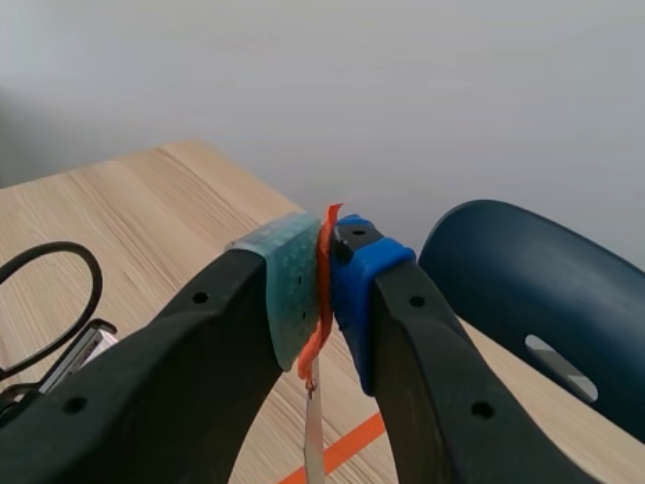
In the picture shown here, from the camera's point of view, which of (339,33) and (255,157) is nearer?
(339,33)

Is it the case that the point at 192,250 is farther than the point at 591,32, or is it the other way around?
the point at 591,32

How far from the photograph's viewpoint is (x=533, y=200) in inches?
44.21

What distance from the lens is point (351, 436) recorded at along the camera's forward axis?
484mm

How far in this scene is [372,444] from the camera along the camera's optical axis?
476 mm

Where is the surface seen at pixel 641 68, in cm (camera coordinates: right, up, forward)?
(58.3, 31.8, 92.6)

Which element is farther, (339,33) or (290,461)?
(339,33)

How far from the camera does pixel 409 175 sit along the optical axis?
1.145 metres

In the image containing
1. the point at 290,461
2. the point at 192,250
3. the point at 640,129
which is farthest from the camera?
the point at 640,129

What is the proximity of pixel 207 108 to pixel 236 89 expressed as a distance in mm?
82

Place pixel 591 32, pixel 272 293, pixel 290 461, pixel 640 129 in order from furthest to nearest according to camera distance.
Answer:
pixel 640 129 > pixel 591 32 > pixel 290 461 > pixel 272 293

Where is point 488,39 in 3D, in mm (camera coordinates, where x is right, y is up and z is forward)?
(302, 369, 950)

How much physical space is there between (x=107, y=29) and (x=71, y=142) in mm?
296

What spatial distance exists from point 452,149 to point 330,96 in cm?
26.9

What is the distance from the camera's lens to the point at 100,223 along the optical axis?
77.0 cm

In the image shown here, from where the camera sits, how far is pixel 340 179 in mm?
1181

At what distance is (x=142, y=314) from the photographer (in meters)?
0.622

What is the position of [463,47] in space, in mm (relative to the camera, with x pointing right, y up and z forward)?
(260, 358, 967)

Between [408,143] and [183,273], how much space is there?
596mm

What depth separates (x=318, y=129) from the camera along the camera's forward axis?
3.682 feet

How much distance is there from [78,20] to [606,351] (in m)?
1.085

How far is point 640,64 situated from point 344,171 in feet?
1.995

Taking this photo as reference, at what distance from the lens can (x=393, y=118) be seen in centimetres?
107.5
